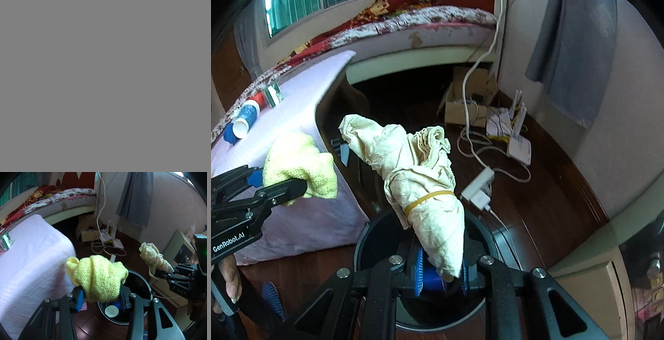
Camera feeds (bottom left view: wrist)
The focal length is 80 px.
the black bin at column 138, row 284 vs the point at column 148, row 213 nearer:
The black bin at column 138, row 284.
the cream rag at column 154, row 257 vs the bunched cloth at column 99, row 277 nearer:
The bunched cloth.
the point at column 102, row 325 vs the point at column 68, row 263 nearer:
The point at column 68, row 263.
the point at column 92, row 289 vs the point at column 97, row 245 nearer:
The point at column 92, row 289.
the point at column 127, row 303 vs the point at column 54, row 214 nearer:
The point at column 127, row 303.
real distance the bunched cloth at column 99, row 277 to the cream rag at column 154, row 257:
12 centimetres.
